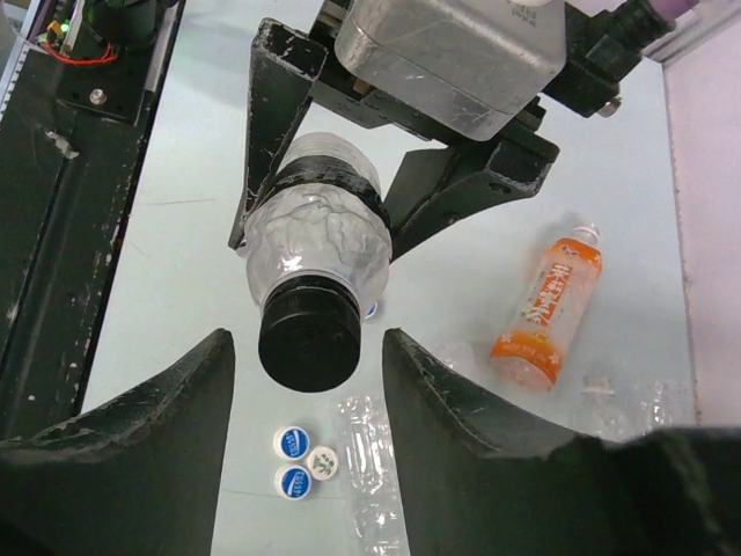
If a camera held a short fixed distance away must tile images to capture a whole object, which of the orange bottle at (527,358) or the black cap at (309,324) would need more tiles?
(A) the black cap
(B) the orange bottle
B
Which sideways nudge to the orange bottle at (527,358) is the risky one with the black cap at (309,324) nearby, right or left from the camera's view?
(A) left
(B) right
A
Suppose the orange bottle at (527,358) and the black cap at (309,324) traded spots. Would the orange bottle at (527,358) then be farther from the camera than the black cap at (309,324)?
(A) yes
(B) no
B
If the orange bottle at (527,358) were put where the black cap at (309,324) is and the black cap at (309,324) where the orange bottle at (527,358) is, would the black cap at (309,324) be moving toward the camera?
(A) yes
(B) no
B
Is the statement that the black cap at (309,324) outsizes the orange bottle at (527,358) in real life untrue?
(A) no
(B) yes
B
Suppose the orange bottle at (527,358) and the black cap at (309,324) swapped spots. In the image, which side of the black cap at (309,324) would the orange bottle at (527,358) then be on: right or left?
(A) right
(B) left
B
